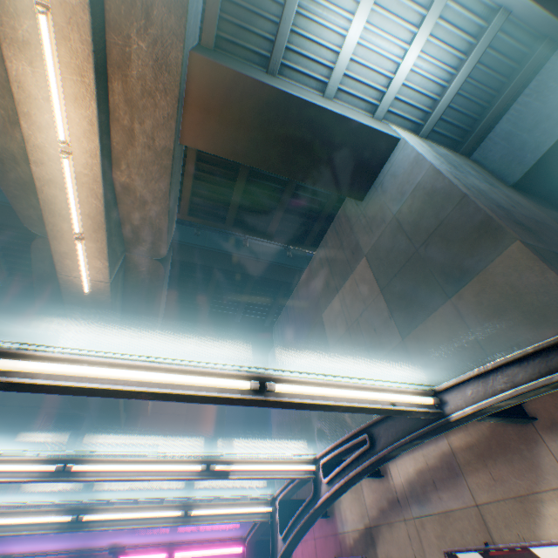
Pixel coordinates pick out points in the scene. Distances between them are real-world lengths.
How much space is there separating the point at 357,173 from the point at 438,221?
3.39 metres

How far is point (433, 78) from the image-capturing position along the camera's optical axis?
8273mm

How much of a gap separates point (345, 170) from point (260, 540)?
40.5 ft

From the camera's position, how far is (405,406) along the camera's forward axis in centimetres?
333

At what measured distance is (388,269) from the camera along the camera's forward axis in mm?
7406

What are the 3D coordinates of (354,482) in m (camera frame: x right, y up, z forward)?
(1.37, -3.69, 5.06)

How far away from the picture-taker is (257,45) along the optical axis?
7.57 meters

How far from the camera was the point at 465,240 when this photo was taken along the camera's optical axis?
5.42 m

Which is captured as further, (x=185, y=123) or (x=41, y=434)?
(x=41, y=434)

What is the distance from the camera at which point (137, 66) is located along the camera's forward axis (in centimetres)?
578

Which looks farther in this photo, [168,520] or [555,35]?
[555,35]

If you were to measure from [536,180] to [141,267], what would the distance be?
13.4 m

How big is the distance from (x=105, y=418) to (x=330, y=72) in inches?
814

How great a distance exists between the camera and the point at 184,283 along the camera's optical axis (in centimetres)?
1372

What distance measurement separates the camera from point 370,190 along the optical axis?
8969 mm

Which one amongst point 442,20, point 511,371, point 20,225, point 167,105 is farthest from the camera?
point 20,225

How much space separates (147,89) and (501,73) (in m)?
10.1

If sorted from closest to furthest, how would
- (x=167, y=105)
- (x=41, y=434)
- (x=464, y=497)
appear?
(x=464, y=497) < (x=167, y=105) < (x=41, y=434)

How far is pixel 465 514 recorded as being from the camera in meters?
4.47

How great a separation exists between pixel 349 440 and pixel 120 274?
30.0 feet

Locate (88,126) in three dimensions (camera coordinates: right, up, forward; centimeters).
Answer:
(-406, 324, 594)

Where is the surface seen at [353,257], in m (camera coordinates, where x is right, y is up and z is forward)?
(2.45, 0.70, 9.18)

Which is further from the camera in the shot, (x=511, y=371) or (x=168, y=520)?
(x=168, y=520)
